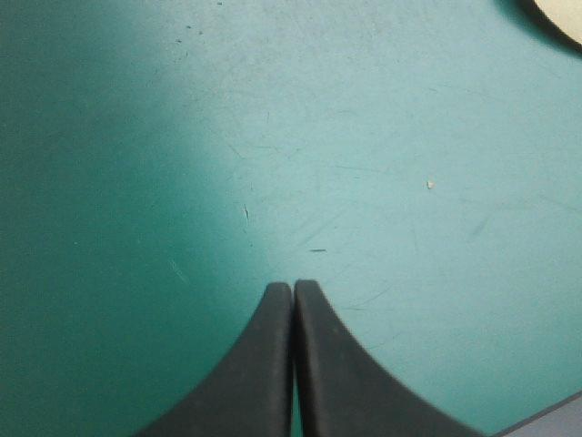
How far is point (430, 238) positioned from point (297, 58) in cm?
14.8

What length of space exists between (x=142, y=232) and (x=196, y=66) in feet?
0.391

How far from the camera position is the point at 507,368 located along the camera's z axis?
0.809 ft

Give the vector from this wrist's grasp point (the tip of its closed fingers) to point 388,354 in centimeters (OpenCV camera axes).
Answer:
(5.5, 5.7, 13.1)

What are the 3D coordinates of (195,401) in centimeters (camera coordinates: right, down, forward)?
(-1.4, 3.1, 6.8)

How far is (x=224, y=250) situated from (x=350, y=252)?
76mm

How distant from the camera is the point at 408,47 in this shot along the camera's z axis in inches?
12.12

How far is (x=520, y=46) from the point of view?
304mm

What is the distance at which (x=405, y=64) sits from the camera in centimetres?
30.5

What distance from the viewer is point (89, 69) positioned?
313 millimetres

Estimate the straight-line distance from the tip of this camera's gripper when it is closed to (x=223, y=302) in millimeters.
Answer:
152

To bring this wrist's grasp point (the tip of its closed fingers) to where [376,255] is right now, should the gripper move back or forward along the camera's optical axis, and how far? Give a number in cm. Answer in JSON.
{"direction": "forward", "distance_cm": 14.7}

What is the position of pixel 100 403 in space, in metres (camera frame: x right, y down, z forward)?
(-0.103, 0.114, 0.250)

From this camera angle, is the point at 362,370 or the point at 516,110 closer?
the point at 362,370

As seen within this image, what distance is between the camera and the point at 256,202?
281 millimetres

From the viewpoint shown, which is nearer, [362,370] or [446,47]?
[362,370]

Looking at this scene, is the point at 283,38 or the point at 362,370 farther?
the point at 283,38

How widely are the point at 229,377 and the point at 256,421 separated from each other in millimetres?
15

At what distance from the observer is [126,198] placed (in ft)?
0.935

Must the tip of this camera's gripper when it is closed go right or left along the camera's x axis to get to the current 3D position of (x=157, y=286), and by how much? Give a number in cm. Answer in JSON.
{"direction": "left", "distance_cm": 7.9}

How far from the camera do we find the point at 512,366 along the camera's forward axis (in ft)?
0.809

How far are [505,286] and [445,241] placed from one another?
1.58 inches

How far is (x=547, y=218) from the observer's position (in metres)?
0.269

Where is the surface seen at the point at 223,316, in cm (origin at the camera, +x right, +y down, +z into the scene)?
(-3.7, 7.0, 26.1)

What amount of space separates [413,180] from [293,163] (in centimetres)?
7.6
